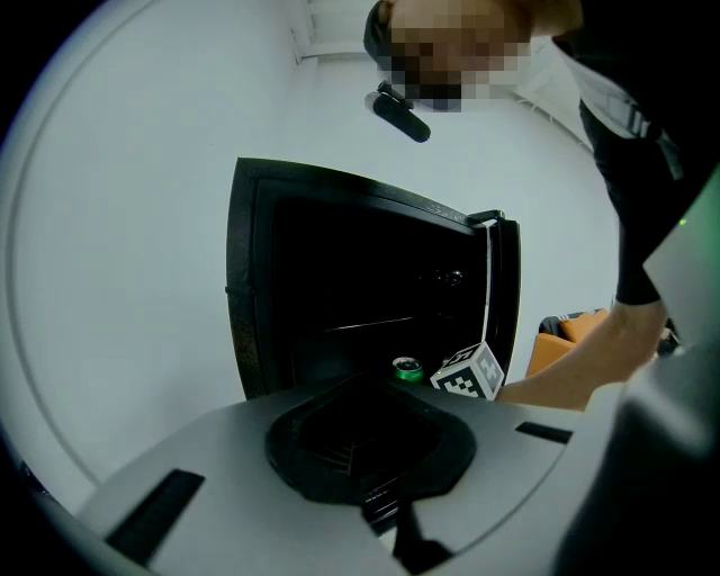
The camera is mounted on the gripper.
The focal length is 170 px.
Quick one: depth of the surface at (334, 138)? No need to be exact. The surface at (334, 138) sits about 15in away.
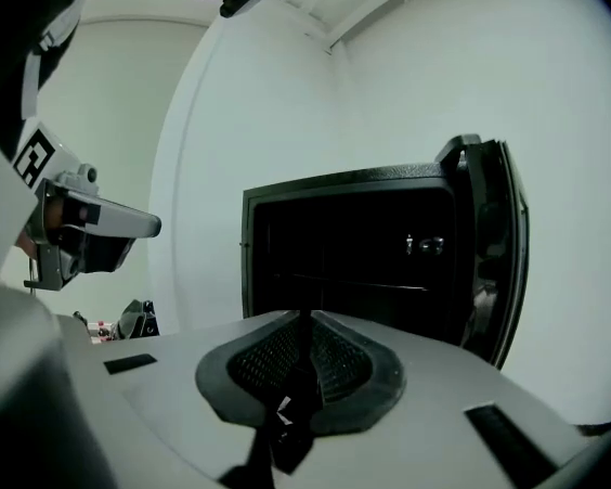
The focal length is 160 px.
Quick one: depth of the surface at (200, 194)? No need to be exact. The surface at (200, 194) sits about 23in away.
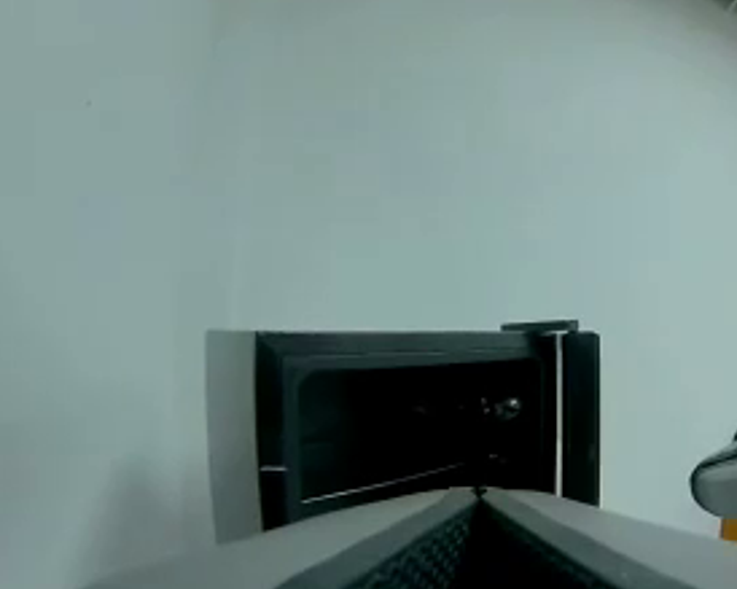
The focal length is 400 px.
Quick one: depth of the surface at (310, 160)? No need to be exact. The surface at (310, 160) sits about 45in away.
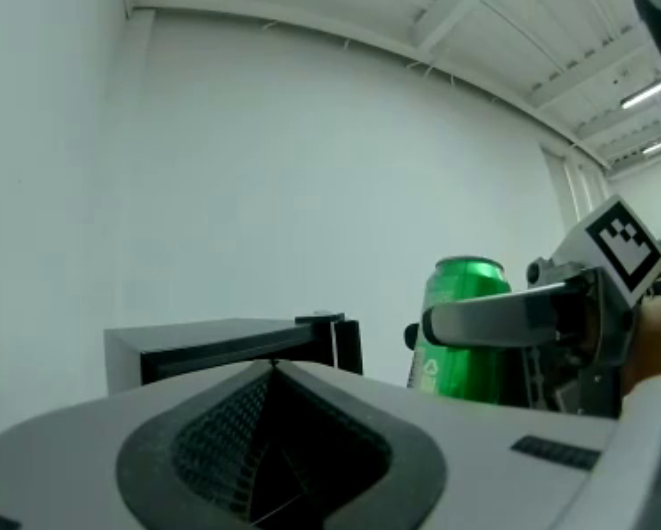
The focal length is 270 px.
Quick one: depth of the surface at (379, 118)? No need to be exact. The surface at (379, 118) sits about 62in away.
